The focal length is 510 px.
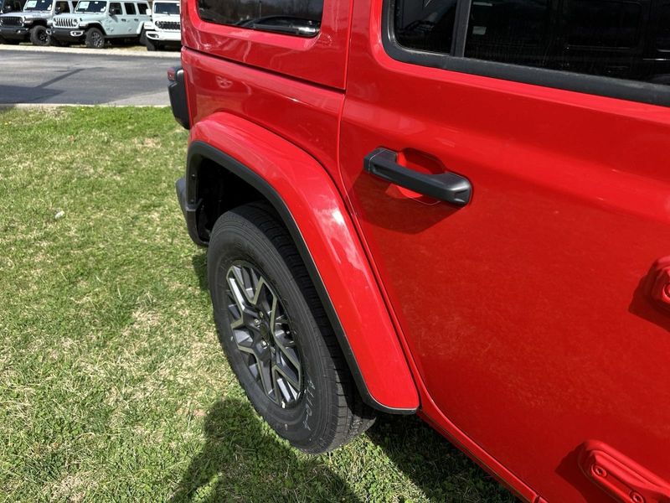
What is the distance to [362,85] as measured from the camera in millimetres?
1335

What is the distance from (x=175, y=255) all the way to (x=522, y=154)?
2899mm

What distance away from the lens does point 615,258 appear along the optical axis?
0.94m

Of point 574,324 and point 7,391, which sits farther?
point 7,391

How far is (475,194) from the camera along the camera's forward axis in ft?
3.69

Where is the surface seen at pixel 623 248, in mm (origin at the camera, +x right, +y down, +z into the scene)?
(523, -5, 923)

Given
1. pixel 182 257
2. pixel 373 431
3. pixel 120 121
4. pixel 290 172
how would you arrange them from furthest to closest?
1. pixel 120 121
2. pixel 182 257
3. pixel 373 431
4. pixel 290 172

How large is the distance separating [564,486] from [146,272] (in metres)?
2.78

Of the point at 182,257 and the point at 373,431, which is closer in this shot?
the point at 373,431

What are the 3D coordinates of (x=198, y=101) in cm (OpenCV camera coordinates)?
(-61, -67, 227)

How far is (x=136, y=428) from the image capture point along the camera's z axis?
217 centimetres

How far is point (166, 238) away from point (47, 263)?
780 mm

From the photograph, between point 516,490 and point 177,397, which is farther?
point 177,397

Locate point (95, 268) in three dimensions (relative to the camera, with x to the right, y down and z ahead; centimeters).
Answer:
(-156, 11, 330)

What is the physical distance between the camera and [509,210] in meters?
1.07

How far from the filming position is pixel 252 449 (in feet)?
6.81

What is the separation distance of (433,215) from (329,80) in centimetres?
51

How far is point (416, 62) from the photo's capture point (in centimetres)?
121

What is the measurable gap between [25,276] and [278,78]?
246 cm

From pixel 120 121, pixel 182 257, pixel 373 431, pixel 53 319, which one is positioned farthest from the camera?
pixel 120 121

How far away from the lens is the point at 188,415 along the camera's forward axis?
7.36 ft

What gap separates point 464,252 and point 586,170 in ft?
1.09

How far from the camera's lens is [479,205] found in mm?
1124
